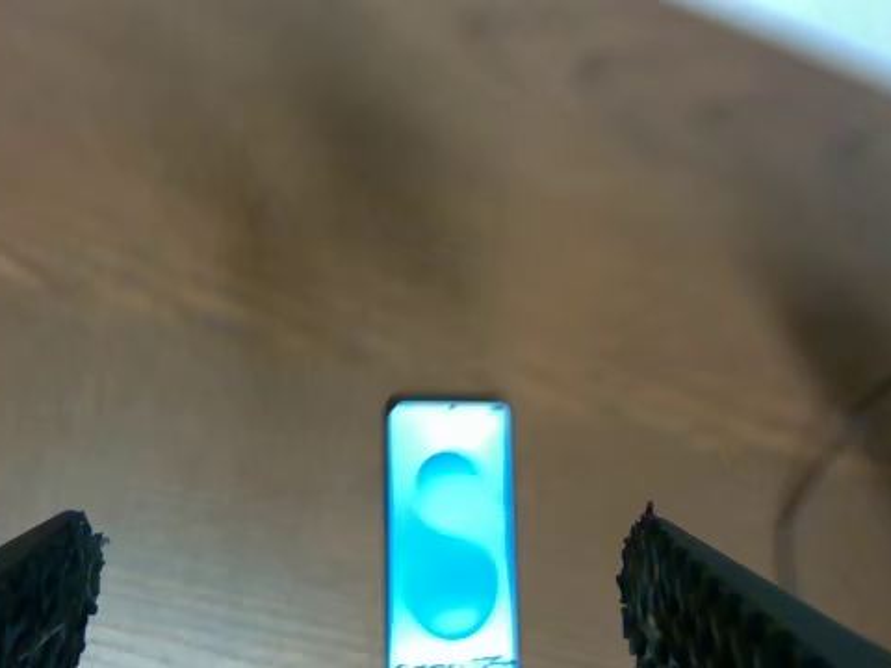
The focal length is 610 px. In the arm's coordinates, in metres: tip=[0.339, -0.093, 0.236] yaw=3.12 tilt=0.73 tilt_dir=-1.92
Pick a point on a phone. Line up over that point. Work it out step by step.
Phone: pixel (450, 457)
Spot straight below the gripper: (236, 494)
Gap right in the image ≈ 0.120 m
Gap up in the image ≈ 0.021 m
Image right, in the arm's axes = (cos(yaw), sin(yaw)) = (cos(3.12), sin(3.12)) = (-1.000, 0.022)
Image up, in the arm's axes = (-sin(yaw), cos(yaw)) = (-0.022, -1.000)
Move = gap right × image right + gap up × image up = 0.120 × (-1.000, 0.022) + 0.021 × (-0.022, -1.000) = (-0.120, -0.018) m
New position = tip + move = (0.339, -0.093) + (-0.120, -0.018) = (0.219, -0.111) m
Distance to move = √((-0.120)² + (-0.018)²) = 0.121 m
Lined up before the move (within 0.02 m)? 0.121 ≥ 0.02, so no
